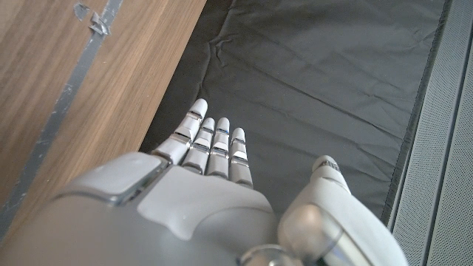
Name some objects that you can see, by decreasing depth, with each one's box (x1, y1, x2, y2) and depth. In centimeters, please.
1. black fabric sheet: [141, 0, 443, 217]; 55.8 cm
2. gray duct tape: [89, 12, 111, 35]; 20.4 cm

